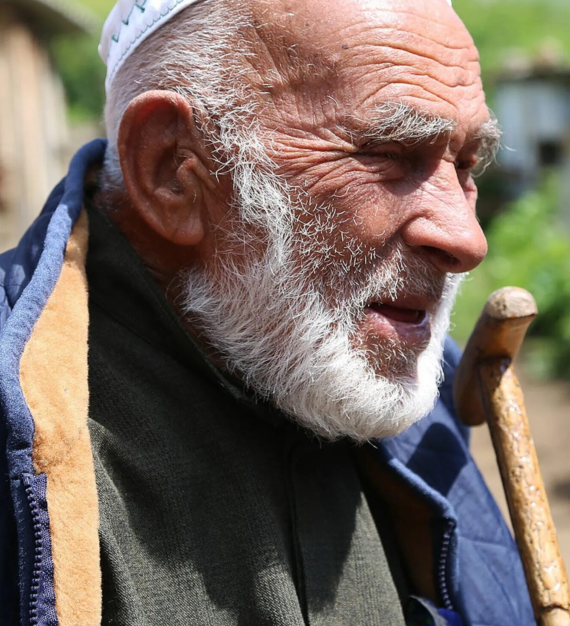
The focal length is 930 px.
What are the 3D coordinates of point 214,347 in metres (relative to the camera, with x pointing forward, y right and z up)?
(1.76, -0.13, -0.07)

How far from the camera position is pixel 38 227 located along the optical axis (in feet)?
5.46

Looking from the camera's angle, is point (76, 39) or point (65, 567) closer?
point (65, 567)

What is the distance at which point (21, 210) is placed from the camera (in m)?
13.1

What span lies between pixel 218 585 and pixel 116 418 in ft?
1.08

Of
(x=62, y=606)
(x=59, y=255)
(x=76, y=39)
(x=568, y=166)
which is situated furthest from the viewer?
(x=76, y=39)

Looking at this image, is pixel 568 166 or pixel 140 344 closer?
pixel 140 344

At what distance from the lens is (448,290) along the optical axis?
1782 mm

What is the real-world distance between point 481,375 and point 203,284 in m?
0.61

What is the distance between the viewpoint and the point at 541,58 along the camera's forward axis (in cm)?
1242

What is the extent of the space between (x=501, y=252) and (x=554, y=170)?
1.56m

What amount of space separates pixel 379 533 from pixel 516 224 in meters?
11.2

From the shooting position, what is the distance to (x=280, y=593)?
158 centimetres

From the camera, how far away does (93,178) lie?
6.16ft

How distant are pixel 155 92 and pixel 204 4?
190 mm

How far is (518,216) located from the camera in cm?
1270

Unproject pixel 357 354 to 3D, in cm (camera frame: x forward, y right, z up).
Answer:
(170, 13, -8)

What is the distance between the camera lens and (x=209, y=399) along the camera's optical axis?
1675mm

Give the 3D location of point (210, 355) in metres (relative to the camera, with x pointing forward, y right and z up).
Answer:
(1.77, -0.14, -0.08)

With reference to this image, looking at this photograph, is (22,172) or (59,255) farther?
(22,172)

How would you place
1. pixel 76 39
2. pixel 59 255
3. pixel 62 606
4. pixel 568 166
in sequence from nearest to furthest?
pixel 62 606, pixel 59 255, pixel 568 166, pixel 76 39

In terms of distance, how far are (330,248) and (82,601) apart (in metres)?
0.73

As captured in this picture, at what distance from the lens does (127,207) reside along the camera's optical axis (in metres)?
1.80
